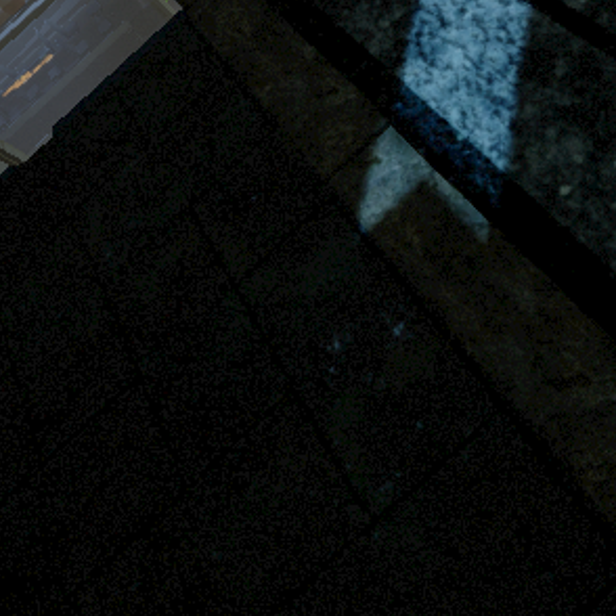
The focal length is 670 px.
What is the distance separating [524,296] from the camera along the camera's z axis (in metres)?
1.67

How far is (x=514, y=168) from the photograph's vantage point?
6.03 feet

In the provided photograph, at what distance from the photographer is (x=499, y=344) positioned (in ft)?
5.47

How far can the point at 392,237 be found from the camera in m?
1.92

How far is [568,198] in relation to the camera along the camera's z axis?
1727 millimetres

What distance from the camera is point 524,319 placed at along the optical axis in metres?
1.65

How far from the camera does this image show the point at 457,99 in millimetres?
2001

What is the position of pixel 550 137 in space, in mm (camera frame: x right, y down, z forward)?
(691, -485, 1786)

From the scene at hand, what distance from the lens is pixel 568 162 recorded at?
1.74 m

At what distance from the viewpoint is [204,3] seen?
2.74 metres
